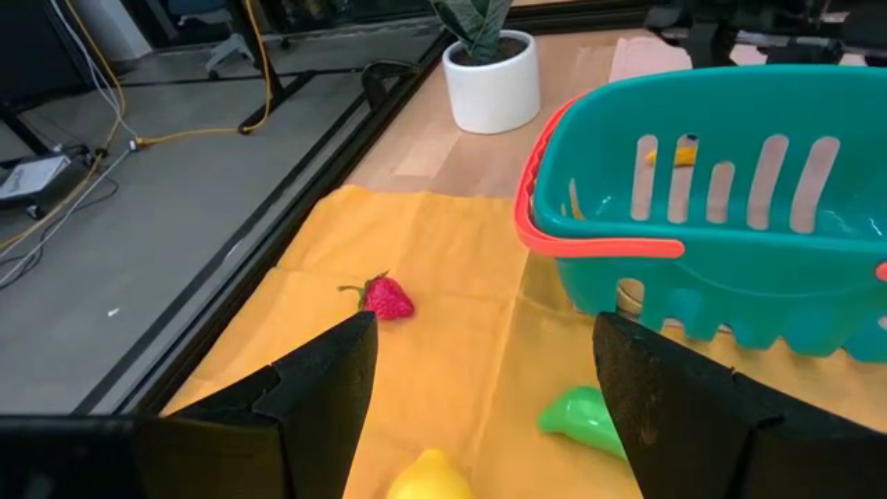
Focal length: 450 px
Which edge of the image, left or right, is the green pea pod closer to than the gripper is? right
If someone behind the camera can't find the green pea pod, should I say check to the left or right of the small strawberry at [383, 297]? right
If the gripper is at the image centre, which way, left or right, must it move in the image to reach the teal basket at [774, 282]? right
Measuring distance in pixels from the image's bottom edge, which of the small strawberry at [383, 297] or the green pea pod is farther? the small strawberry
